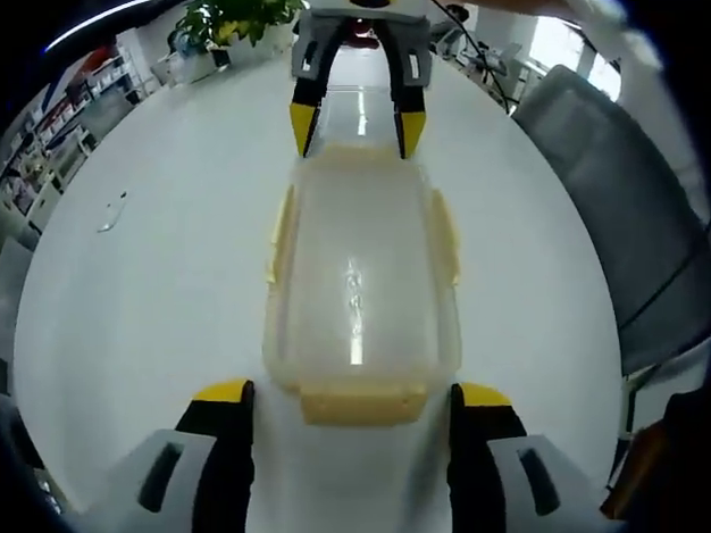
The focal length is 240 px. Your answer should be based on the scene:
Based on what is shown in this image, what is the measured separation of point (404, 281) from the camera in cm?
14.8

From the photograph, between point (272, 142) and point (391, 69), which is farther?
point (272, 142)

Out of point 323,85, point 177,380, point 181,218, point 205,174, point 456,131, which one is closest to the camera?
point 177,380

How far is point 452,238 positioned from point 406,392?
0.111 meters

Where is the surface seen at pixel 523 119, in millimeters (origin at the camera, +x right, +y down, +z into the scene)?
(290, -257, 282)

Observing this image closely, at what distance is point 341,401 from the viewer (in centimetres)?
10.6

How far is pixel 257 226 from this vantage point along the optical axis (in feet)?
0.552

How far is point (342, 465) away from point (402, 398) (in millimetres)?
52

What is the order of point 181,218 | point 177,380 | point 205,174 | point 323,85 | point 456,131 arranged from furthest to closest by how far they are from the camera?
1. point 456,131
2. point 205,174
3. point 181,218
4. point 323,85
5. point 177,380

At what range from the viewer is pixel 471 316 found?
0.137 meters

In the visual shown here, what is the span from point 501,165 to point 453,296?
18.0 centimetres

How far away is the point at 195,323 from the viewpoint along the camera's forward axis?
132mm

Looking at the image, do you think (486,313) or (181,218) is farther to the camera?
(181,218)

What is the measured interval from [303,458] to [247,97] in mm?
475

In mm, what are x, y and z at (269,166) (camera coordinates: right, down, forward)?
(-80, -94, 202)

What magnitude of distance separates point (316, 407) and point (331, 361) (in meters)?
0.028

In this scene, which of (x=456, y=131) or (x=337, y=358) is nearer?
(x=337, y=358)

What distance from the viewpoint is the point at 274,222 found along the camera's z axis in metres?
0.170

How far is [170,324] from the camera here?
0.130 m

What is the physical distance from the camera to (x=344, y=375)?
12.1cm

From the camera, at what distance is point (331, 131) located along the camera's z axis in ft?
0.757

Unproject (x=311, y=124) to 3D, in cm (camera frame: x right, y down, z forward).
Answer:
(-3.4, -11.2, 16.3)

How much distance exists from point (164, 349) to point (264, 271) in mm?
96
